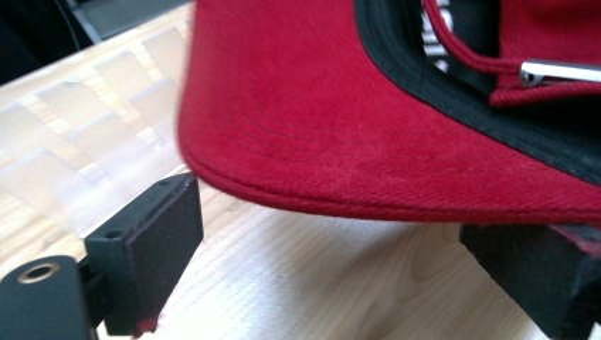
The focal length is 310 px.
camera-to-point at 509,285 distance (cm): 7.8
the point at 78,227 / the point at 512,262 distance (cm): 23.0
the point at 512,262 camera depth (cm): 7.8
